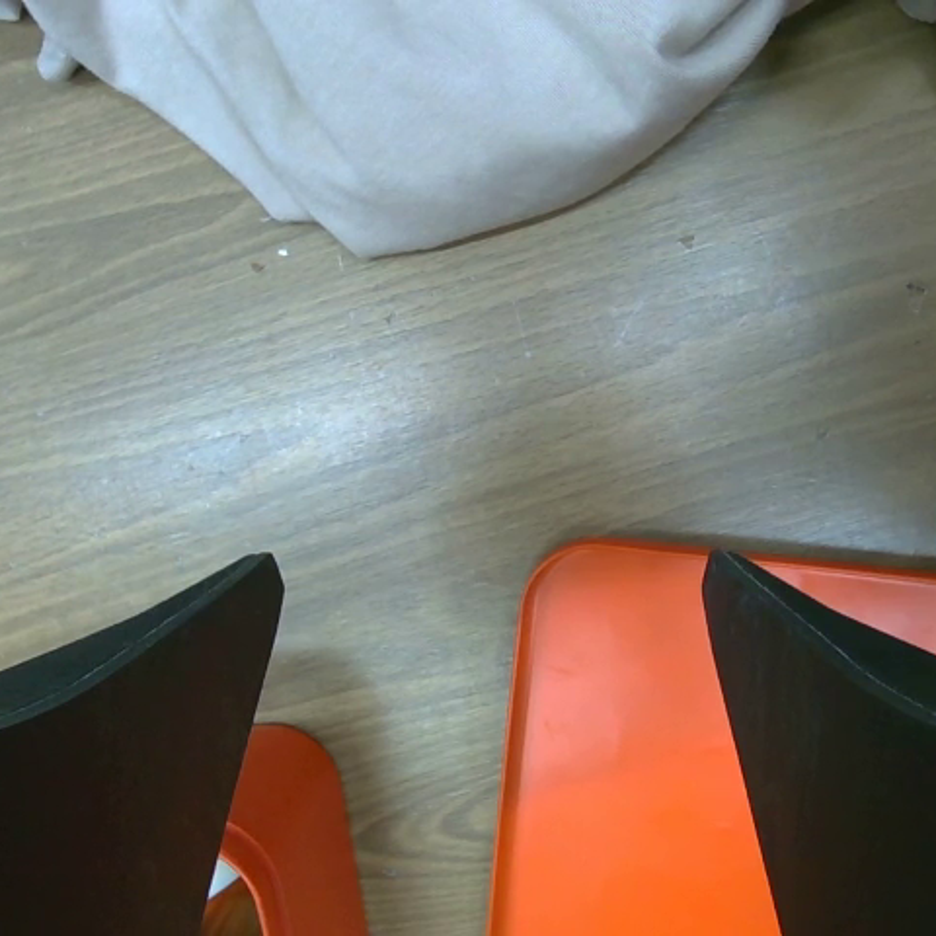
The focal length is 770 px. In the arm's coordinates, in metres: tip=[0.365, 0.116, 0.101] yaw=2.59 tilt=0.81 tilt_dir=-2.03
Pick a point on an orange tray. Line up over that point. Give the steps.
Orange tray: at (626, 829)
Going straight down, the gripper lands at: (524, 518)
Gap right in the picture ≈ 0.031 m
Gap up in the picture ≈ -0.100 m
Picture right, in the arm's axes = (cos(yaw), sin(yaw)) = (cos(2.59), sin(2.59)) = (-0.852, 0.524)
Picture up, in the arm's axes = (-sin(yaw), cos(yaw)) = (-0.524, -0.852)
Move = gap right × picture right + gap up × picture up = 0.031 × (-0.852, 0.524) + (-0.100) × (-0.524, -0.852) = (0.026, 0.101) m
Target = tip + move = (0.365, 0.116) + (0.026, 0.101) = (0.391, 0.217) m
Distance to move = √(0.026² + 0.101²) = 0.104 m
Lined up already (within 0.02 m)? 0.104 ≥ 0.02, so no
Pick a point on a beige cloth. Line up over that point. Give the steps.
Beige cloth: at (402, 125)
Going straight down, the gripper lands at: (524, 518)
Gap right in the picture ≈ -0.027 m
Gap up in the picture ≈ 0.103 m
Picture right, in the arm's axes = (cos(yaw), sin(yaw)) = (cos(2.59), sin(2.59)) = (-0.852, 0.524)
Picture up, in the arm's axes = (-sin(yaw), cos(yaw)) = (-0.524, -0.852)
Move = gap right × picture right + gap up × picture up = -0.027 × (-0.852, 0.524) + 0.103 × (-0.524, -0.852) = (-0.031, -0.102) m
Target = tip + move = (0.365, 0.116) + (-0.031, -0.102) = (0.334, 0.014) m
Distance to move = √((-0.031)² + (-0.102)²) = 0.107 m
Lined up already (within 0.02 m)? 0.107 ≥ 0.02, so no
